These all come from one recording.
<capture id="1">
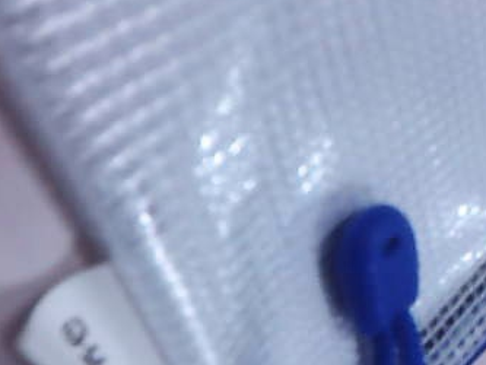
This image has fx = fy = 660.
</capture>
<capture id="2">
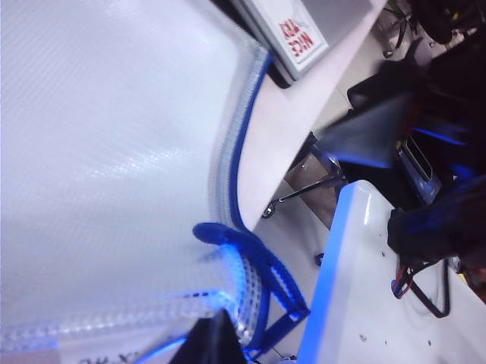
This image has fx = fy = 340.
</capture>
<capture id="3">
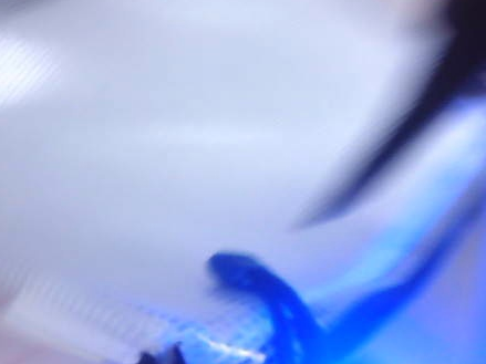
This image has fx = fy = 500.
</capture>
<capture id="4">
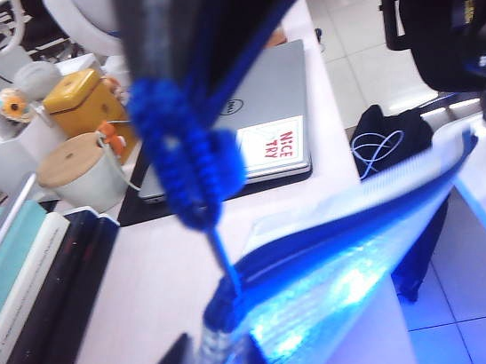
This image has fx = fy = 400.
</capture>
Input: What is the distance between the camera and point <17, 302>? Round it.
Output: 0.41 m
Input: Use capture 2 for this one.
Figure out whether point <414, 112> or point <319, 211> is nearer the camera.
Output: Point <414, 112>
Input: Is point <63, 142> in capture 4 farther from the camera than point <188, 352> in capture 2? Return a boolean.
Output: True
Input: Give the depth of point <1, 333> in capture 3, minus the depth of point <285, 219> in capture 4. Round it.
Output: -0.24 m
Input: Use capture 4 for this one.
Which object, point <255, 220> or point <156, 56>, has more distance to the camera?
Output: Point <255, 220>
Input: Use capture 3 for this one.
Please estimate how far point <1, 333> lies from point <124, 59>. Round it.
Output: 0.14 m
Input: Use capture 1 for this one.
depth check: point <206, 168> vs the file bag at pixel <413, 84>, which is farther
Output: The file bag at pixel <413, 84>
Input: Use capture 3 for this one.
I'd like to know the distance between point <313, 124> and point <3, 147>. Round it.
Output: 0.16 m
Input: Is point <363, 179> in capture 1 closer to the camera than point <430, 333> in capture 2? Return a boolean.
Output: True
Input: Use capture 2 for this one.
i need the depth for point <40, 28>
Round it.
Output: 0.20 m
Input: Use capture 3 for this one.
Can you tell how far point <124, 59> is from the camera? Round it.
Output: 0.25 m
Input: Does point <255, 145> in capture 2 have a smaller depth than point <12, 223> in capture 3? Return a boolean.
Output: False
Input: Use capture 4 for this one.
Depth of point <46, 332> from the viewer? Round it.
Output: 0.40 m
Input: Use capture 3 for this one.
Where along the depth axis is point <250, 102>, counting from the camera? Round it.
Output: 0.27 m
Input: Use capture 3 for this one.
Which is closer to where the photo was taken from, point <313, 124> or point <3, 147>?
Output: Point <3, 147>
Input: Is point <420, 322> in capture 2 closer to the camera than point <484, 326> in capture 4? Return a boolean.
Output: True
